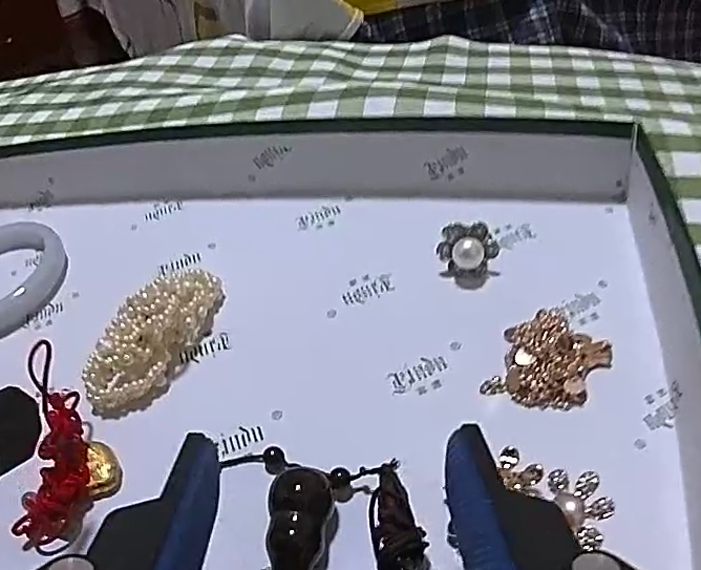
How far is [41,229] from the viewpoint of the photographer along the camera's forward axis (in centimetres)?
26.4

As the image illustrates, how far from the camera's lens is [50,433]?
17.3cm

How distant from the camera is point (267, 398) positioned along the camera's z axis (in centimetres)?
19.4

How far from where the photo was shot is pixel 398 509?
149mm

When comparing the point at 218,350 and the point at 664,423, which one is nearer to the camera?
the point at 664,423

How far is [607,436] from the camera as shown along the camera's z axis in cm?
16.9

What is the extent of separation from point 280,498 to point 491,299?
3.98 inches

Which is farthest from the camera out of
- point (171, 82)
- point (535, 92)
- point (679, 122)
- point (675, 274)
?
point (171, 82)

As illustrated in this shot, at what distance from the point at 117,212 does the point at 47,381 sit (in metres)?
0.10

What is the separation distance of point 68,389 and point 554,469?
0.16 m

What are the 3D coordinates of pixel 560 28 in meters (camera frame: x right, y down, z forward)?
(0.193, -0.233, 0.535)

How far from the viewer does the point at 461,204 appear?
0.25 metres

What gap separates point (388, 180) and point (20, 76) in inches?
81.94

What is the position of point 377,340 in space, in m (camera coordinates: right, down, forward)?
(0.009, 0.018, 0.207)

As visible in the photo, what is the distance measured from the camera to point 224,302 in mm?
229

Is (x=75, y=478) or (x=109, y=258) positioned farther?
(x=109, y=258)

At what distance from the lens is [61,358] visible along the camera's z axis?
0.713ft

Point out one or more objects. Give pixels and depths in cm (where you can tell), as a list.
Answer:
- dark bead pendant (306, 524): 14.9 cm
- flower brooch (568, 497)
